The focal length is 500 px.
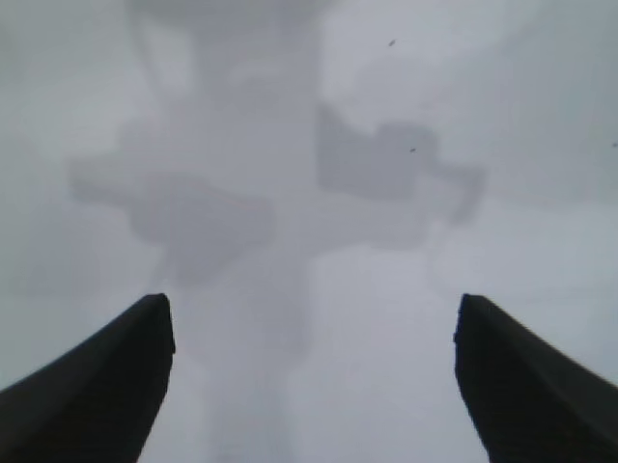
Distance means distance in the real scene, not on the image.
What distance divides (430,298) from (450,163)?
69mm

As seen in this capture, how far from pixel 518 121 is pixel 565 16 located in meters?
0.042

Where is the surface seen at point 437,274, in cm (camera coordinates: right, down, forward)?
(5.9, 2.7, 24.1)

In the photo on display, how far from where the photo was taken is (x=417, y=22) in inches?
7.79

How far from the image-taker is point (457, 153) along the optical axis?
0.217 meters

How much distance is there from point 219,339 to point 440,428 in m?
0.132

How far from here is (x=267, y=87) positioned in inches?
8.21

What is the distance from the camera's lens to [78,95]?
0.211m

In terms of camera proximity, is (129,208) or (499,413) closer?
(499,413)

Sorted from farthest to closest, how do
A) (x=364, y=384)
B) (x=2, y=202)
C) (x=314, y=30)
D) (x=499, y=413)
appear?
(x=364, y=384) → (x=2, y=202) → (x=314, y=30) → (x=499, y=413)

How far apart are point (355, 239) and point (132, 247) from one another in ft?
0.348

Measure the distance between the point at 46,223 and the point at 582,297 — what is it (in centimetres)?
25.7

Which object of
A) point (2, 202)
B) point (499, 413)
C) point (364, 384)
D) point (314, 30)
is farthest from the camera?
point (364, 384)

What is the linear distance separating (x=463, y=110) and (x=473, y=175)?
2.9cm

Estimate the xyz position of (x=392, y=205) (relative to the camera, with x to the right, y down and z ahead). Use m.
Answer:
(0.035, -0.006, 0.227)

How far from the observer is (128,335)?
9.8 cm

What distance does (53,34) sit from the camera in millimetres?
202

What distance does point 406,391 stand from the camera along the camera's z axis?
26.8 cm

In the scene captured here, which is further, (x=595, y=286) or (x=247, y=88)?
(x=595, y=286)

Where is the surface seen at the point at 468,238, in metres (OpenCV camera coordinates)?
(0.071, 0.009, 0.233)

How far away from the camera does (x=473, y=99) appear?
0.685 feet

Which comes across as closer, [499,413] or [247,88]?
[499,413]

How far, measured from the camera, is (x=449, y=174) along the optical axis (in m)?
0.221
